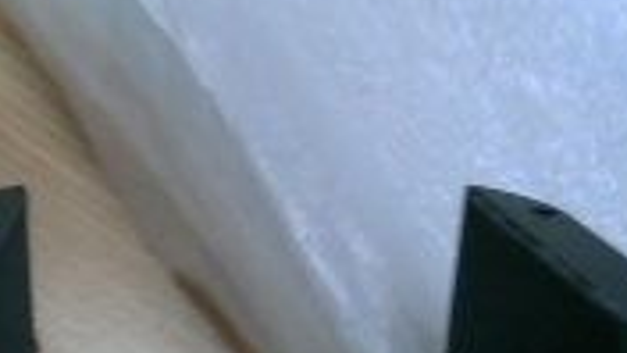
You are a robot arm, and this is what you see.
Where along the depth axis is the point at (479, 208), counting from the camera in millimeters? Leave out the unit.
Answer: 99
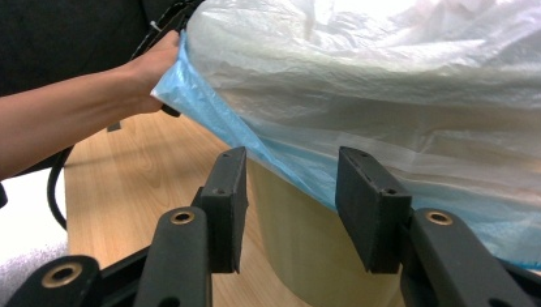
Where along the depth axis is the point at (490, 284), counting from the camera in millimeters? Leave out the unit.
Answer: 49
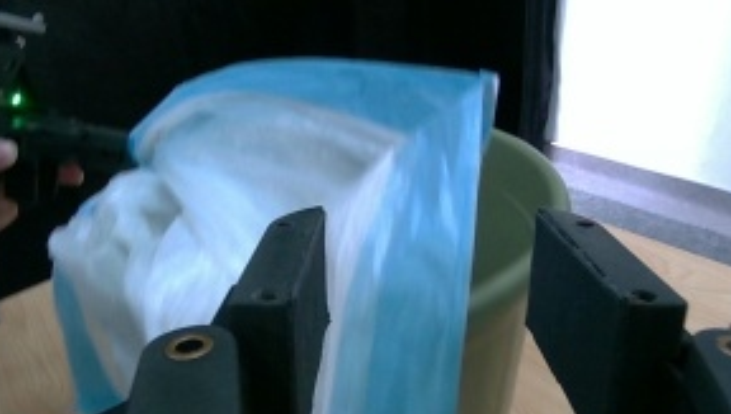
Where along the depth axis is the point at (536, 295), counting from the camera in millimeters? Leave out the unit.
Answer: 98
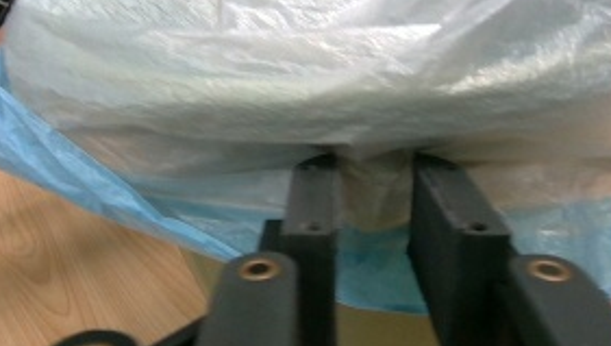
Where along the depth axis is the point at (412, 75), counting from the camera in millimeters? Leave out the unit.
Answer: 90
